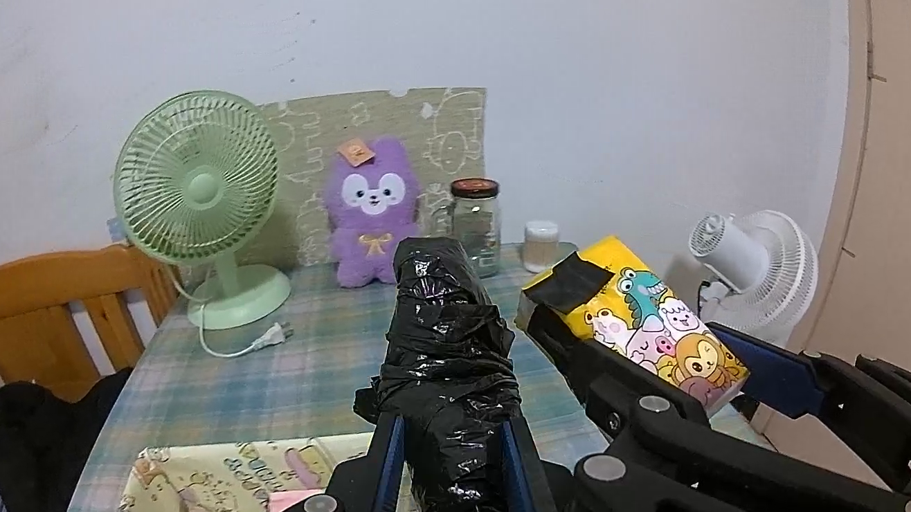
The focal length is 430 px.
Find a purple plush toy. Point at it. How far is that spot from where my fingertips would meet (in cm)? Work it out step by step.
Where the fingertips would meet: at (447, 426), depth ≈ 13.1 cm
Purple plush toy: at (371, 209), depth ≈ 59.2 cm
Forward = object depth - fingertip depth = 59.2 - 13.1 = 46.1 cm
Right of the fingertips ≈ -11.0 cm
Down from the fingertips ≈ -18.7 cm
Distance = sqrt(forward^2 + right^2 + down^2) = sqrt(46.1^2 + (-11.0)^2 + (-18.7)^2) = 50.9 cm
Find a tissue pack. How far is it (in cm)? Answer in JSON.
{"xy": [651, 323], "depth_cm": 12.8}
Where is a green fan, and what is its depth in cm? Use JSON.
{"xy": [201, 198], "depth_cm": 41.3}
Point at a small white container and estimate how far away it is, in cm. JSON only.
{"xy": [540, 243], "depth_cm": 64.2}
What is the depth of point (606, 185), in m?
0.743
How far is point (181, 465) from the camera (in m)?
0.239
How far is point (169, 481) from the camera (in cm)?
24.4
